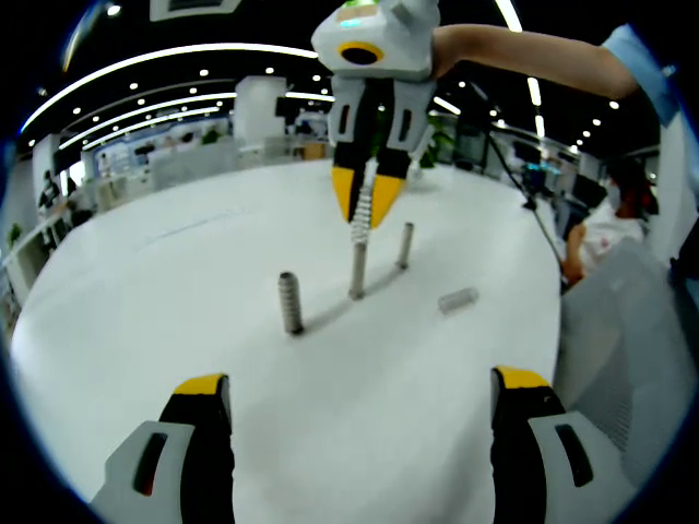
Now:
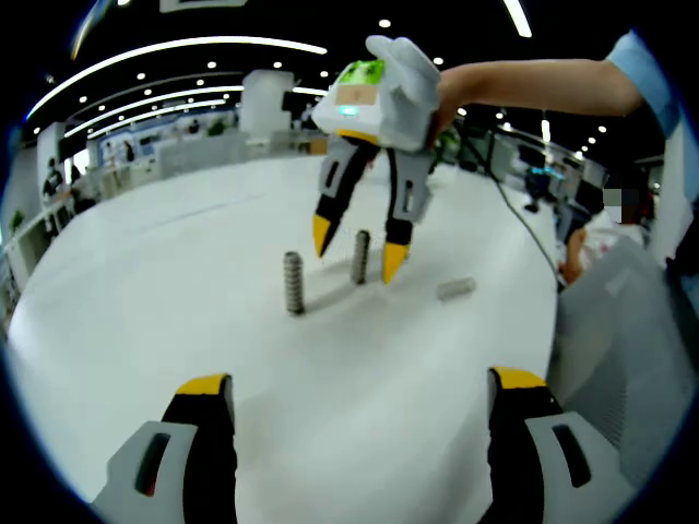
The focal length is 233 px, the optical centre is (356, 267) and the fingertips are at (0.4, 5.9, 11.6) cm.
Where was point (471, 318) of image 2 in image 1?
[473, 329]
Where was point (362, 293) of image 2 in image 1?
[360, 307]
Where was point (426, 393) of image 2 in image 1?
[428, 406]
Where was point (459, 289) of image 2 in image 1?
[462, 300]
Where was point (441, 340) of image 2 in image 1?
[444, 353]
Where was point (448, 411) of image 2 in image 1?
[450, 420]
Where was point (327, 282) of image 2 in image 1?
[324, 299]
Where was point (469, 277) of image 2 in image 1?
[471, 287]
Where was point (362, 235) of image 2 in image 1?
[358, 247]
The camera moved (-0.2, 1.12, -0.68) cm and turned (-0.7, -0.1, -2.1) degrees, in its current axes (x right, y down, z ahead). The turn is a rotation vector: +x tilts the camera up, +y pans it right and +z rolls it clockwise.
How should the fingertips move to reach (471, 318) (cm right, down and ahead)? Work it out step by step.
Same point in image 1: (473, 329)
Lens distortion: too large to triangulate
Depth ≈ 21.2 cm
Right of the camera ≈ 11.7 cm
Down from the camera ≈ 5.1 cm
From the fingertips = (right, down, depth) - fingertips = (11.7, 5.1, 21.2) - (0.4, 5.9, 11.6) = (11.3, -0.8, 9.6) cm
Is that point where the fingertips would close? no
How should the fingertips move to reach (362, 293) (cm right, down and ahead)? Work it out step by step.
Same point in image 1: (360, 307)
Lens distortion: too large to triangulate
Depth ≈ 23.3 cm
Right of the camera = (x - centre x) · depth / focal length = (362 - 356) · 23.3 / 233 = 0.6 cm
Down from the camera = (y - centre y) · depth / focal length = (293 - 267) · 23.3 / 233 = 2.6 cm
From the fingertips = (right, down, depth) - fingertips = (0.6, 2.6, 23.3) - (0.4, 5.9, 11.6) = (0.2, -3.3, 11.7) cm
Is that point where the fingertips would close? no
